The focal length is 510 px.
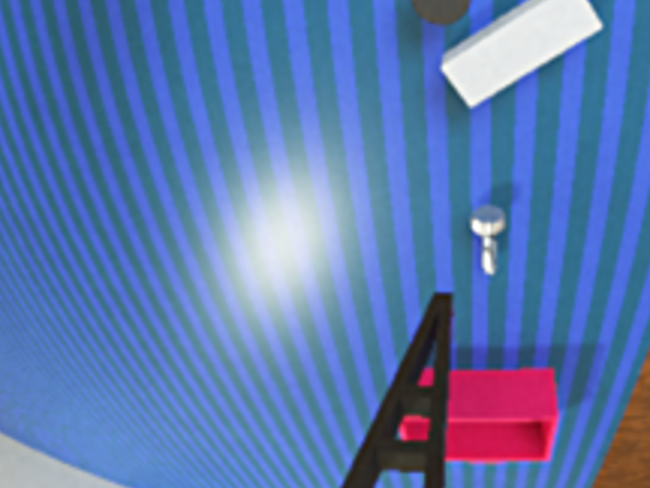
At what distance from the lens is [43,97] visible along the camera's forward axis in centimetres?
41.9

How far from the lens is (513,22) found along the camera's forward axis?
9.83 inches

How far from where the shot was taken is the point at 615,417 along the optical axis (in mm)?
505

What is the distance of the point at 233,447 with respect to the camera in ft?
2.49

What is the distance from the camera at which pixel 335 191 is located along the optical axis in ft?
1.28

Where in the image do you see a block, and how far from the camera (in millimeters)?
[519,40], 255 millimeters

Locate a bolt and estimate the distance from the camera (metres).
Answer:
(489, 227), 0.345 metres

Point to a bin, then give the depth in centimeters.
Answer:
(495,405), 45.3 centimeters

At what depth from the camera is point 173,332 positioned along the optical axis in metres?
0.58

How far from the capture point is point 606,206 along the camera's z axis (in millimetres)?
334
